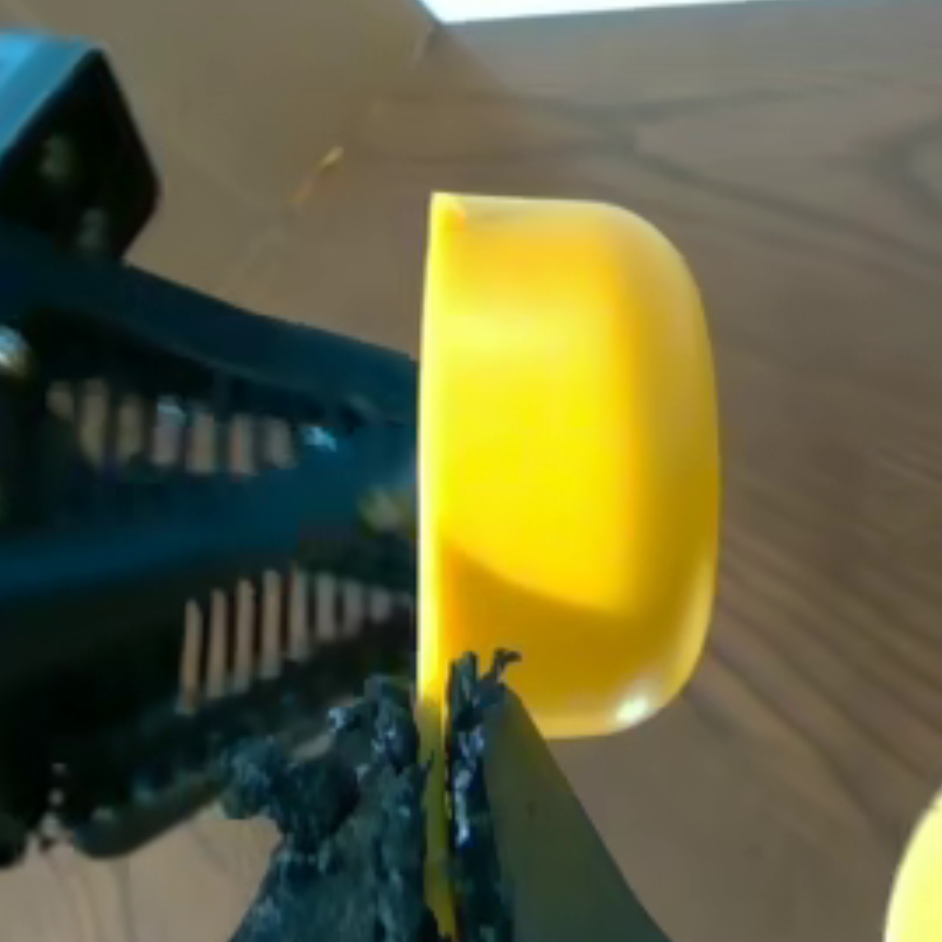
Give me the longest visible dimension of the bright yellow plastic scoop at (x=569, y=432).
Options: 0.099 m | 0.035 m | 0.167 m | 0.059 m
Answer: 0.059 m
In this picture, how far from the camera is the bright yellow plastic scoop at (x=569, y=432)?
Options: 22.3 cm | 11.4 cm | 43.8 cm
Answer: 11.4 cm
